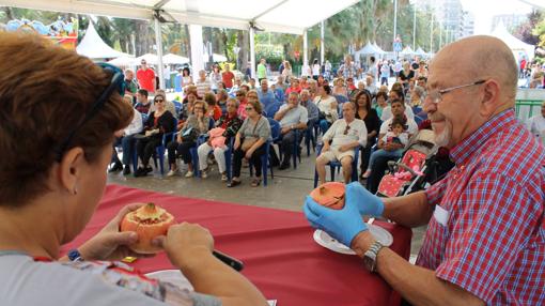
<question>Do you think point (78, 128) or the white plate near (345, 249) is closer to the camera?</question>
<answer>Point (78, 128), by the look of it.</answer>
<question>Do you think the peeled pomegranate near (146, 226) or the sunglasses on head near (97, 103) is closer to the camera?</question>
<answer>The sunglasses on head, by the look of it.</answer>
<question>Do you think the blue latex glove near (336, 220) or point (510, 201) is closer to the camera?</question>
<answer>Point (510, 201), by the look of it.</answer>
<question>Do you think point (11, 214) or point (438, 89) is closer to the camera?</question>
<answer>Point (11, 214), by the look of it.</answer>
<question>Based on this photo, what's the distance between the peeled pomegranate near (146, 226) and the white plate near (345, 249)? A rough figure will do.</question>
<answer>Approximately 47 centimetres.</answer>
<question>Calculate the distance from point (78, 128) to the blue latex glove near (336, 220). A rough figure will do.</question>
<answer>That's roughly 65 centimetres.</answer>
